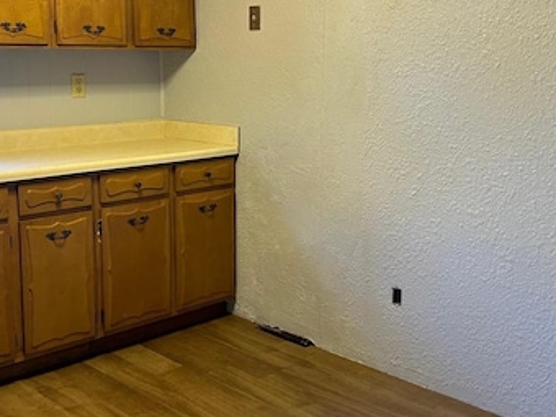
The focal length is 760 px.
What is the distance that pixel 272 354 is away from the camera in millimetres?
3558

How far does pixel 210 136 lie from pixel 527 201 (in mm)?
1765

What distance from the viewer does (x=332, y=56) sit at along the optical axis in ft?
11.0

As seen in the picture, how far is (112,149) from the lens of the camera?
3706 millimetres

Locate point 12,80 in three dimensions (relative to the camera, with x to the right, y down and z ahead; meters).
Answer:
(-1.27, -0.61, 3.60)

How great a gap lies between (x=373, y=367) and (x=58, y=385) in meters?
1.37

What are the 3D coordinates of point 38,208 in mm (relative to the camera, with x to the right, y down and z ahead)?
(-989, -1, 3127)

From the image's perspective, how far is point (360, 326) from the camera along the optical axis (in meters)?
3.45

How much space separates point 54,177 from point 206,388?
42.6 inches

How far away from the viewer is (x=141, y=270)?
3556mm

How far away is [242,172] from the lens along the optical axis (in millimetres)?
3872

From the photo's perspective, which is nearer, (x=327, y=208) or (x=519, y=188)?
(x=519, y=188)

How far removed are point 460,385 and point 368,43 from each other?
1.46 m

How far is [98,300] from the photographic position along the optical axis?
11.2 ft

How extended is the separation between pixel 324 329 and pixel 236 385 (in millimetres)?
582

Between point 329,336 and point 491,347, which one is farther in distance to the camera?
point 329,336

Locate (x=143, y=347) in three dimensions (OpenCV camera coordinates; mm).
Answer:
(-639, 657, 3616)

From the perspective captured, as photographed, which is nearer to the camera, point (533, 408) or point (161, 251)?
point (533, 408)

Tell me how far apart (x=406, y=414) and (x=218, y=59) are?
77.7 inches

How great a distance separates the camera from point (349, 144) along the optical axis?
3.35 metres

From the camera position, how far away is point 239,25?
375 centimetres
